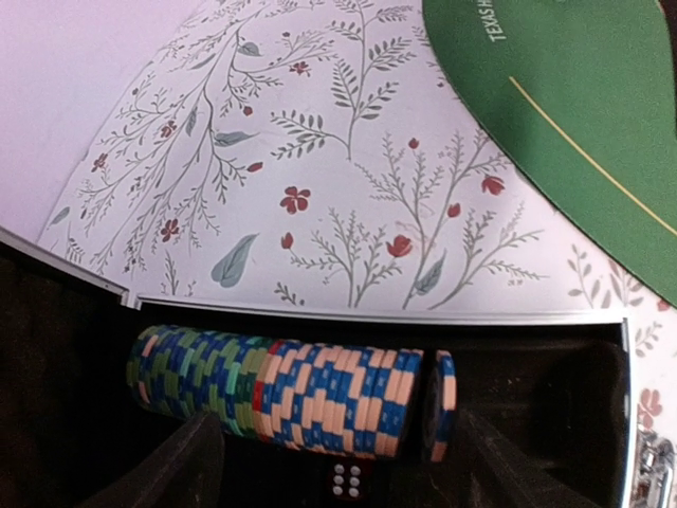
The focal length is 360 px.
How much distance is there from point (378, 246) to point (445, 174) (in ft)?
0.164

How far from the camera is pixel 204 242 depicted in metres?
0.191

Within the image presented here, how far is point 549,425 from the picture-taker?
4.32 inches

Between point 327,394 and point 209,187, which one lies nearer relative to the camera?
point 327,394

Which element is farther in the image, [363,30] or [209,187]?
[363,30]

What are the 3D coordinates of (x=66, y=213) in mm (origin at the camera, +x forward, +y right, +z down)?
(242, -224, -30)

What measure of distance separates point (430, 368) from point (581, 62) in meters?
0.211

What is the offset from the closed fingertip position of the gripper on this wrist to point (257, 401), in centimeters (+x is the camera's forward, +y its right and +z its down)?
(1.4, -2.5, -0.3)

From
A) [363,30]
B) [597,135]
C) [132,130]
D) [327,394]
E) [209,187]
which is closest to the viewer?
[327,394]

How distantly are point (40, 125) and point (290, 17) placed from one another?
0.230m

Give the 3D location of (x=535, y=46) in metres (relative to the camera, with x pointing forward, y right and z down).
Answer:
(0.186, 0.132, -0.134)

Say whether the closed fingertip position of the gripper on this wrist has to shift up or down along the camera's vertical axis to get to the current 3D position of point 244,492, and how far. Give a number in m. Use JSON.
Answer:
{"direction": "down", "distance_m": 0.047}

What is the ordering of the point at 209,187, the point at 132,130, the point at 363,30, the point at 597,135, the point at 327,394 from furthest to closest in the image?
1. the point at 132,130
2. the point at 363,30
3. the point at 209,187
4. the point at 597,135
5. the point at 327,394

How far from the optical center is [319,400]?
0.103 meters

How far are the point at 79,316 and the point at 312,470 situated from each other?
0.108 m

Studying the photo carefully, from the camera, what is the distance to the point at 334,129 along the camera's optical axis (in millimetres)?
197

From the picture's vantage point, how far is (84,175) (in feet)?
0.828

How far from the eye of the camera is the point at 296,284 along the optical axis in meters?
0.168

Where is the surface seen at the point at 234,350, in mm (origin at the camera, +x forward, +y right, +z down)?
(120, -36, 36)

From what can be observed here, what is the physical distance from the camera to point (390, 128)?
189 millimetres

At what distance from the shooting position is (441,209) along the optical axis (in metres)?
0.164

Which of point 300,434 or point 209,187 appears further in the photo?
point 209,187

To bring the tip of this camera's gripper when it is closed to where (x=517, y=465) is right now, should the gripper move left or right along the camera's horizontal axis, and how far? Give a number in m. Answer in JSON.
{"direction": "right", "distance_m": 0.037}

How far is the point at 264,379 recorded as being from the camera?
0.110m

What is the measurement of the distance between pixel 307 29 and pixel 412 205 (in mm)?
180

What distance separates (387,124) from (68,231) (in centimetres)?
25.0

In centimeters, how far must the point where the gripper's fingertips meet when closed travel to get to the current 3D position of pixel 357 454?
1.6
